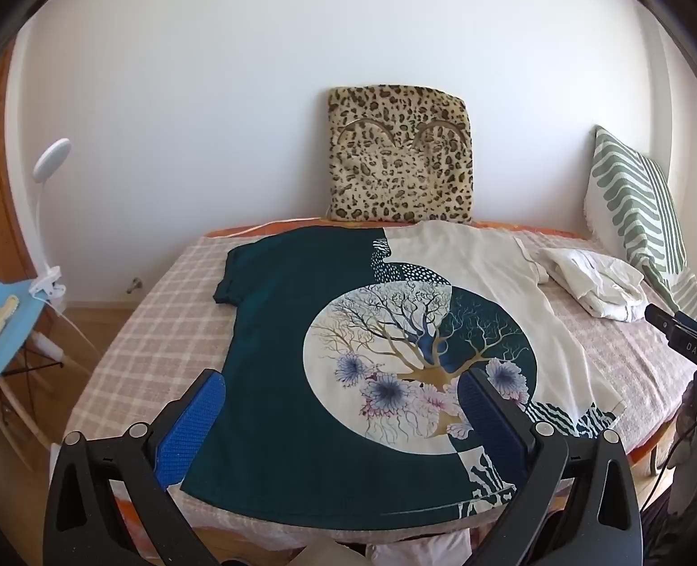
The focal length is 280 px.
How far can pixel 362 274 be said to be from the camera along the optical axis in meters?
0.443

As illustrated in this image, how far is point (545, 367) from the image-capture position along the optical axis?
262 mm

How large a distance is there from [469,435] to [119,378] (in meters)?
0.429

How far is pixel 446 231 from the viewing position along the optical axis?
58.1 centimetres

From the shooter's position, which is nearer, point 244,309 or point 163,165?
point 244,309

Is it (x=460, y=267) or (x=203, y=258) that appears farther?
(x=203, y=258)

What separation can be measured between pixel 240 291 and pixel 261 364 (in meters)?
0.156

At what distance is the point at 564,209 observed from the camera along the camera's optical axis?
71.3cm

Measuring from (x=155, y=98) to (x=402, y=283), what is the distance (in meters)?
0.884

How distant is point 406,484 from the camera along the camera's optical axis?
177 mm

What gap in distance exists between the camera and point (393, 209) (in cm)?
64.9

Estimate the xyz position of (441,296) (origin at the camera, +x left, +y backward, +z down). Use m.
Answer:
(-0.137, -0.390, 0.019)

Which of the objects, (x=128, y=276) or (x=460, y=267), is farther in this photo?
(x=128, y=276)

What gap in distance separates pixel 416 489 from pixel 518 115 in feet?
2.951

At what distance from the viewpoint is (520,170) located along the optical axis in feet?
2.201

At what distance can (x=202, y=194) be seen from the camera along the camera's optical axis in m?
0.719

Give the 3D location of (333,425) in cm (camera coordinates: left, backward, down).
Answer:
(1.3, -22.9, 13.1)

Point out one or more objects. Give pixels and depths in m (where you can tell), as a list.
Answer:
- T-shirt (275, 333): 0.332 m
- leopard-print cushion (399, 158): 0.621 m
- clip lamp (50, 158)
- checked bed cover (167, 333): 0.341 m
- blue chair (10, 324)
